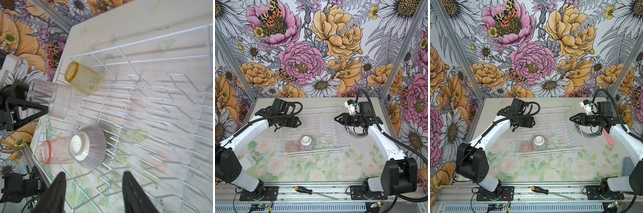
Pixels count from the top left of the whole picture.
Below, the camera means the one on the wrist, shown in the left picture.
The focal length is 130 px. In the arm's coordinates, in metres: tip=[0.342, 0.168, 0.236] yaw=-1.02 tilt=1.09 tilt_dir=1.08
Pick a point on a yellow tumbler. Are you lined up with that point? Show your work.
Yellow tumbler: at (82, 78)
Where the gripper would land if lowered vertically: (175, 169)
Error right in the image ~ -0.172 m
Error up in the image ~ 0.228 m
Image right, in the arm's axes = (cos(yaw), sin(yaw)) = (cos(-1.02), sin(-1.02)) = (0.523, -0.852)
Image up, in the arm's axes = (-sin(yaw), cos(yaw)) = (0.852, 0.523)
Move = error right * image right + error up * image up = -0.172 * (0.523, -0.852) + 0.228 * (0.852, 0.523) = (0.104, 0.266) m
Target = tip + move = (0.342, 0.168) + (0.104, 0.266) = (0.446, 0.434) m
Distance to move = sqrt(0.104**2 + 0.266**2) = 0.286 m
Lined up (within 0.02 m)? 0.286 >= 0.02, so no
